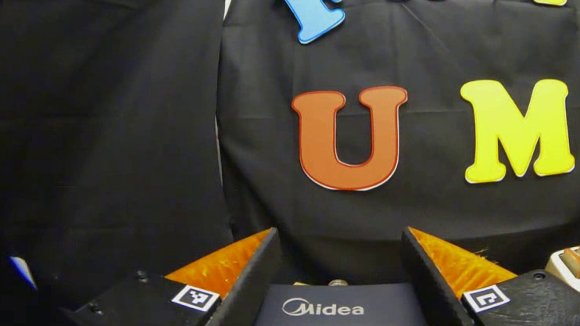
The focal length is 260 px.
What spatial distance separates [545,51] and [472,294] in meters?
0.790

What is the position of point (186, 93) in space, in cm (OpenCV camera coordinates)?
(-32.8, -22.3, 69.2)

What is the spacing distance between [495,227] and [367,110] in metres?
0.516

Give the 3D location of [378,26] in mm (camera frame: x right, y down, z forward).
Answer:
(244, -455, 593)

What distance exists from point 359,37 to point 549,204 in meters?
0.792

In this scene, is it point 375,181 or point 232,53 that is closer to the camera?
point 375,181

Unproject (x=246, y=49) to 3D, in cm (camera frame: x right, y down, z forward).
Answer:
(-16.4, -41.7, 74.8)

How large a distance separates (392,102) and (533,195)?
0.502m

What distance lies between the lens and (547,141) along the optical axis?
0.383 m

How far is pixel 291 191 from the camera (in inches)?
28.41

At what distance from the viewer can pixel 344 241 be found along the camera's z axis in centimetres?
66.6

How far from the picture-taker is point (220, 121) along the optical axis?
781 mm

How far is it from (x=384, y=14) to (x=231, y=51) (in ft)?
1.703

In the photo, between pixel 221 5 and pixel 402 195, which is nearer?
pixel 402 195

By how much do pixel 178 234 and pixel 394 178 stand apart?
0.656 m

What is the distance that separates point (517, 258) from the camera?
433 millimetres

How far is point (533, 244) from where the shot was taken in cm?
40.5

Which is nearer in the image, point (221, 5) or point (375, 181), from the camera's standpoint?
point (375, 181)

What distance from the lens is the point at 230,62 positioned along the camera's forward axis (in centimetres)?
75.8

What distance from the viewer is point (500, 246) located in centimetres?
46.0

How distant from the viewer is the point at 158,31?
58.9 cm
